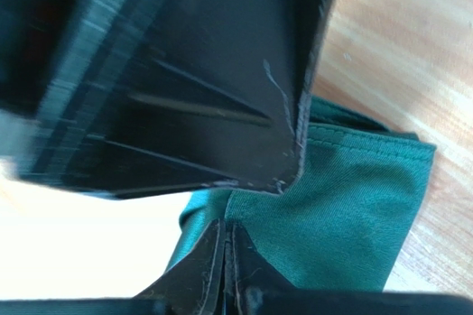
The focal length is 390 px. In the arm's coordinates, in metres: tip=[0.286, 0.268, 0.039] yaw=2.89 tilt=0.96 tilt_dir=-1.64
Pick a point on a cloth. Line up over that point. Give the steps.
Cloth: at (326, 229)
Going straight down, the gripper lands at: (241, 227)
Offset right in the picture ≈ 0.038 m
Offset up in the picture ≈ 0.000 m
Picture right, in the arm's axes = (cos(yaw), sin(yaw)) = (cos(2.89), sin(2.89)) = (-0.969, 0.249)
Picture up, in the arm's axes = (-sin(yaw), cos(yaw)) = (-0.249, -0.969)
Move = offset right × picture right + offset up × picture up = 0.038 × (-0.969, 0.249) + 0.000 × (-0.249, -0.969) = (-0.037, 0.009) m
New position = tip + move = (0.286, 0.268) + (-0.037, 0.009) = (0.249, 0.277) m
Length of the move = √((-0.037)² + 0.009²) = 0.038 m
Lined up already (within 0.02 m)? 0.038 ≥ 0.02, so no
